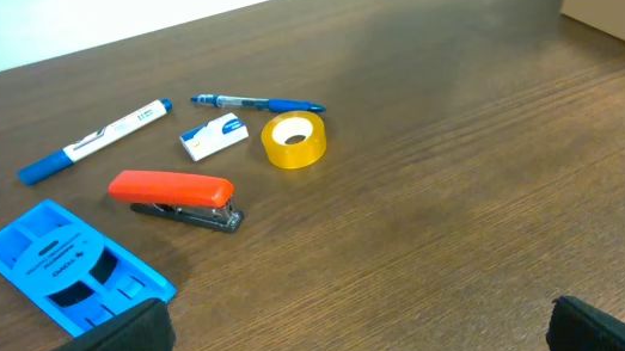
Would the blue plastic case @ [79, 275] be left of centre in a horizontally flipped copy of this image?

no

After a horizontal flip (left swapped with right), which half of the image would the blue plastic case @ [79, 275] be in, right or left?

right

